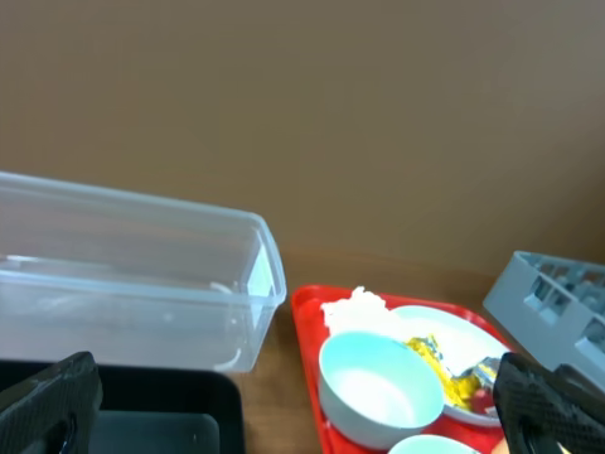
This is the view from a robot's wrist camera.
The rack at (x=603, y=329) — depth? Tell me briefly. The rack at (x=603, y=329) lies at roughly 0.49 metres from the camera.
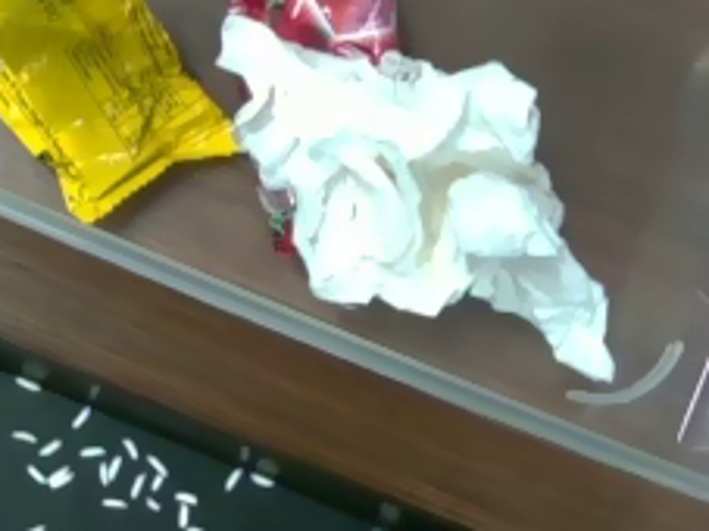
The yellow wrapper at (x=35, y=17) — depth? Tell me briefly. The yellow wrapper at (x=35, y=17) lies at roughly 0.24 metres from the camera.
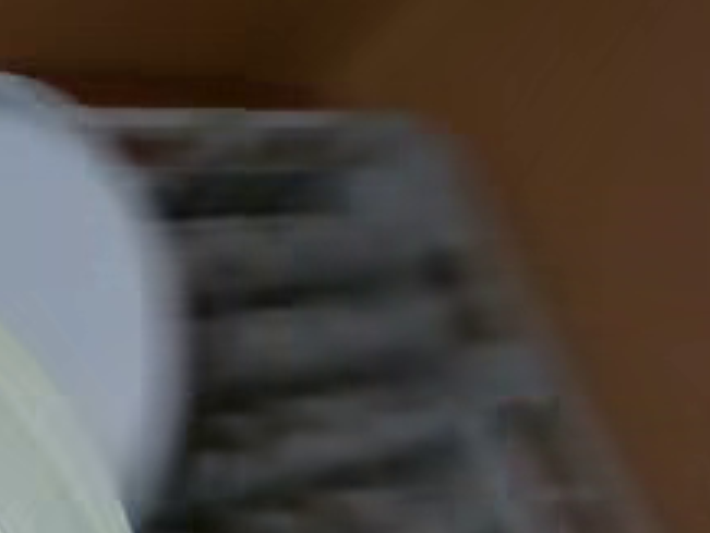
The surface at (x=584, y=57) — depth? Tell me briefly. The surface at (x=584, y=57) lies at roughly 0.60 metres from the camera.
